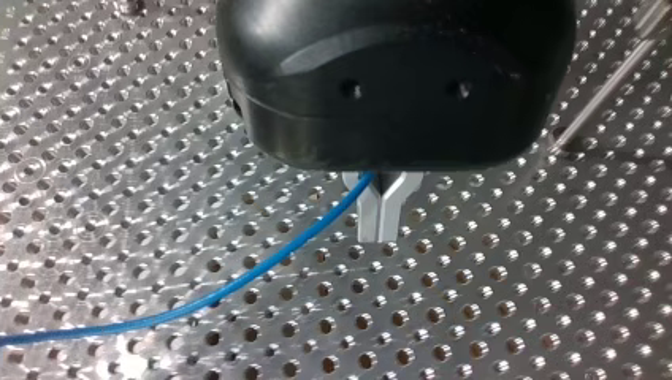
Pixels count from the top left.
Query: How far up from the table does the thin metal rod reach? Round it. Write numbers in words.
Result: Ten centimetres.
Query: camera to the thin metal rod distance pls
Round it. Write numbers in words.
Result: Twenty-three centimetres.
